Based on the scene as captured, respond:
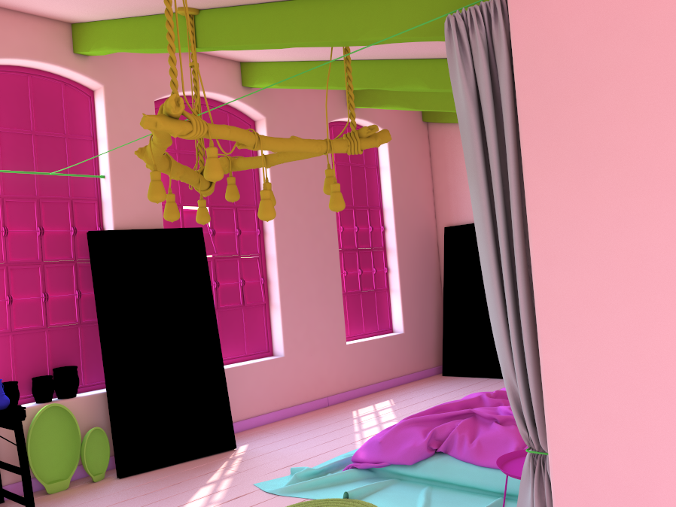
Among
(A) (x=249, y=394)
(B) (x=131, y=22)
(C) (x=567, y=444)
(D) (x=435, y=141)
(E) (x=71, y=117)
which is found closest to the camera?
(C) (x=567, y=444)

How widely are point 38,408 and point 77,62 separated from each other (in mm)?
3142

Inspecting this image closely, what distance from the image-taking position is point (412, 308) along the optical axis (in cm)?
970

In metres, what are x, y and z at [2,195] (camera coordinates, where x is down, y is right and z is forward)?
(-0.51, -2.92, 5.79)

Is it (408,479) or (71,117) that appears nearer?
(408,479)

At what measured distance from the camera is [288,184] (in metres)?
8.05

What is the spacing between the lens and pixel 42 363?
5.94 m

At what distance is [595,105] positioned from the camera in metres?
2.61

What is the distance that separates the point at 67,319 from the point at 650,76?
209 inches

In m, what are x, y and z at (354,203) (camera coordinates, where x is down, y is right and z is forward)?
(-0.70, 0.23, 9.28)

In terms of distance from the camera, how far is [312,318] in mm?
8174

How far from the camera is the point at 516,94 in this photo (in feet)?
9.32

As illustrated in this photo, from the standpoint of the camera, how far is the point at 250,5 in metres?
4.47

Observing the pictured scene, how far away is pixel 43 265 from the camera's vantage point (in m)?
6.01

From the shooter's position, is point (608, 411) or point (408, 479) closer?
point (608, 411)

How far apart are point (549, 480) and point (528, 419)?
29 centimetres

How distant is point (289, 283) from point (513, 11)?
5.44 meters

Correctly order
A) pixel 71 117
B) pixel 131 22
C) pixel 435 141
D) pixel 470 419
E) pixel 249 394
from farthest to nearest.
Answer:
pixel 435 141
pixel 249 394
pixel 71 117
pixel 131 22
pixel 470 419

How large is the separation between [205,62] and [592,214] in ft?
18.3

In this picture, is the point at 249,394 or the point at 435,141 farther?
the point at 435,141

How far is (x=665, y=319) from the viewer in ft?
8.09

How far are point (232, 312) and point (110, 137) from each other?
2.35m

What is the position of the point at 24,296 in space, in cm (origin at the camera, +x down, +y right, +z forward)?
(38, -277, 587)
